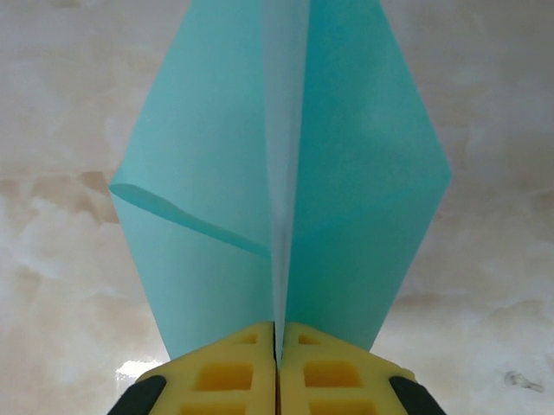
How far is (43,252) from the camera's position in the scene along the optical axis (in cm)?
13.4

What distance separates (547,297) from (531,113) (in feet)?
0.22

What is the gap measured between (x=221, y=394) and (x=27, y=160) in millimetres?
128

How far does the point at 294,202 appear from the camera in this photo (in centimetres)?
11.7

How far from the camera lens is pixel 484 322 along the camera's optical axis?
12.6 centimetres

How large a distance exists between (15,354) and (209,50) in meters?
0.14

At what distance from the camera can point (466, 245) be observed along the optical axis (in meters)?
0.12

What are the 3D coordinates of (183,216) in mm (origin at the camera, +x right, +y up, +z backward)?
(-36, -2, -132)

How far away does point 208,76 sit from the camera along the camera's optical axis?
0.417 feet

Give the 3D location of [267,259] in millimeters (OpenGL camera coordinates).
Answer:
(-4, -17, -121)

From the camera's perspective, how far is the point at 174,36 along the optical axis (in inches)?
5.07

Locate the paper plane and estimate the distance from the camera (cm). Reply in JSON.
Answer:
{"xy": [281, 173], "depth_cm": 11.9}

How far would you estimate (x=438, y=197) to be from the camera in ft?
0.41

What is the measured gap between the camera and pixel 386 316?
0.418ft

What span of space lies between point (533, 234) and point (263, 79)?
0.373 feet
